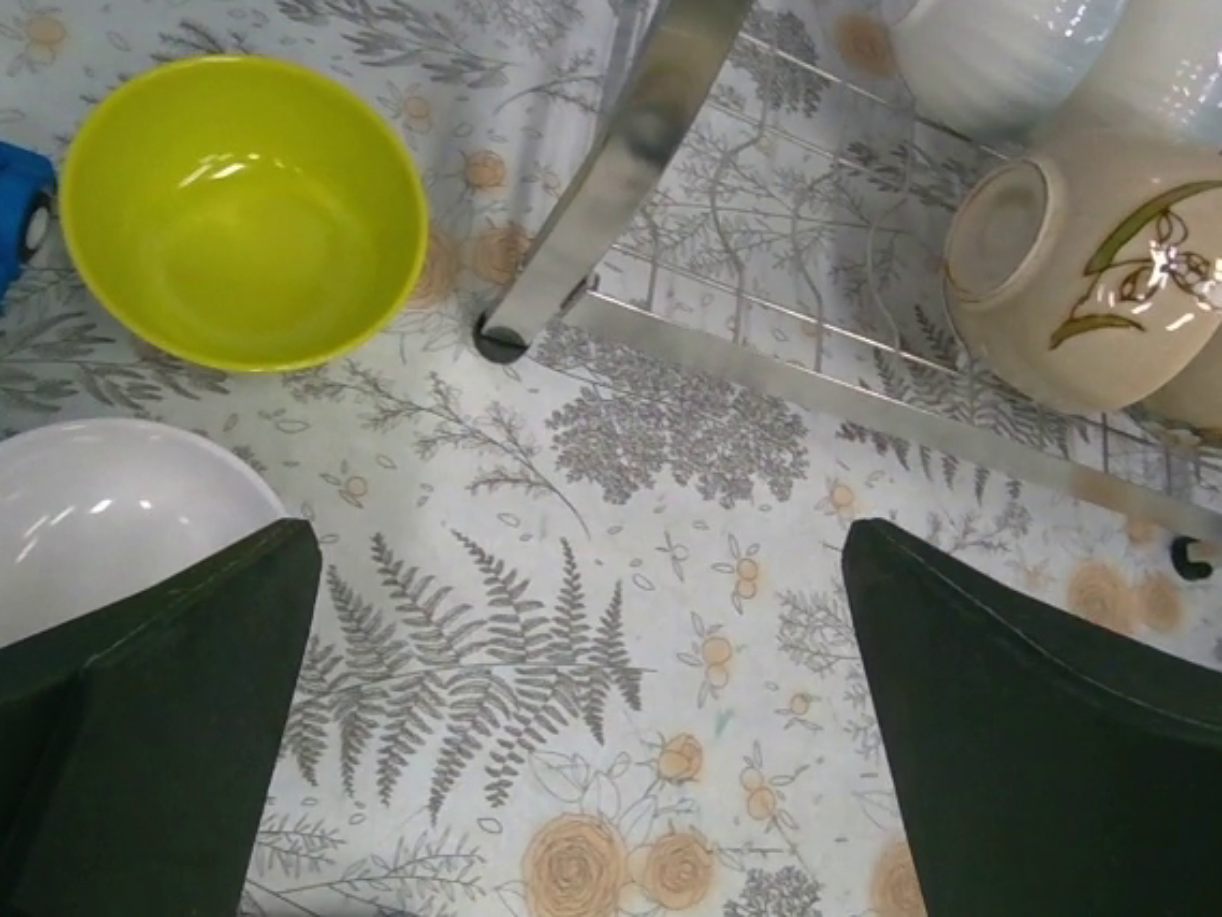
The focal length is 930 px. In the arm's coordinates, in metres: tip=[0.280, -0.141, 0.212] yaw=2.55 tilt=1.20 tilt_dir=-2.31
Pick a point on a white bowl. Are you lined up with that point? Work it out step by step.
White bowl: at (91, 507)
Going straight down, the gripper lands at: (382, 619)
Gap right in the picture ≈ -0.095 m
Gap up in the picture ≈ 0.028 m
Picture right, in the arm's axes = (cos(yaw), sin(yaw)) = (cos(2.55), sin(2.55)) = (-0.830, 0.558)
Picture up, in the arm's axes = (-sin(yaw), cos(yaw)) = (-0.558, -0.830)
Move = gap right × picture right + gap up × picture up = -0.095 × (-0.830, 0.558) + 0.028 × (-0.558, -0.830) = (0.063, -0.076) m
Target = tip + move = (0.280, -0.141) + (0.063, -0.076) = (0.343, -0.217) m
Distance to move = √(0.063² + (-0.076)²) = 0.099 m
Lined up (within 0.02 m)? 0.099 ≥ 0.02, so no
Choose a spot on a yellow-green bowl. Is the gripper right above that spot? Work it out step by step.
Yellow-green bowl: at (237, 196)
Going straight down, the gripper lands at: (382, 619)
Gap right in the picture ≈ -0.066 m
Gap up in the picture ≈ 0.148 m
Picture right, in the arm's axes = (cos(yaw), sin(yaw)) = (cos(2.55), sin(2.55)) = (-0.830, 0.558)
Picture up, in the arm's axes = (-sin(yaw), cos(yaw)) = (-0.558, -0.830)
Move = gap right × picture right + gap up × picture up = -0.066 × (-0.830, 0.558) + 0.148 × (-0.558, -0.830) = (-0.028, -0.160) m
Target = tip + move = (0.280, -0.141) + (-0.028, -0.160) = (0.252, -0.301) m
Distance to move = √((-0.028)² + (-0.160)²) = 0.162 m
Lined up (within 0.02 m)? 0.162 ≥ 0.02, so no
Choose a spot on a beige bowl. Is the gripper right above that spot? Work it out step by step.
Beige bowl: at (1104, 228)
Going straight down, the gripper lands at: (382, 619)
Gap right in the picture ≈ 0.222 m
Gap up in the picture ≈ 0.132 m
Picture right, in the arm's axes = (cos(yaw), sin(yaw)) = (cos(2.55), sin(2.55)) = (-0.830, 0.558)
Picture up, in the arm's axes = (-sin(yaw), cos(yaw)) = (-0.558, -0.830)
Move = gap right × picture right + gap up × picture up = 0.222 × (-0.830, 0.558) + 0.132 × (-0.558, -0.830) = (-0.258, 0.014) m
Target = tip + move = (0.280, -0.141) + (-0.258, 0.014) = (0.022, -0.127) m
Distance to move = √((-0.258)² + 0.014²) = 0.258 m
Lined up (within 0.02 m)? 0.258 ≥ 0.02, so no
